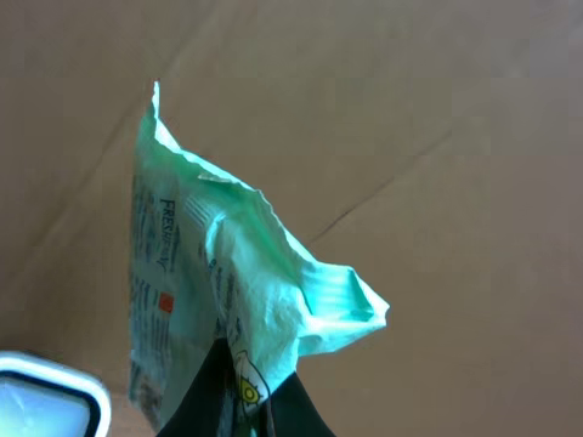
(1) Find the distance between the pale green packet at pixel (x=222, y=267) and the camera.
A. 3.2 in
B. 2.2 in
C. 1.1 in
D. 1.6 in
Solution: A. 3.2 in
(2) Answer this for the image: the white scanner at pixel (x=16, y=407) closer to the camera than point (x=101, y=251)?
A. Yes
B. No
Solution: A. Yes
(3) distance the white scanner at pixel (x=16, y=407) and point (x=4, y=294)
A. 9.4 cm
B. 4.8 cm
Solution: A. 9.4 cm
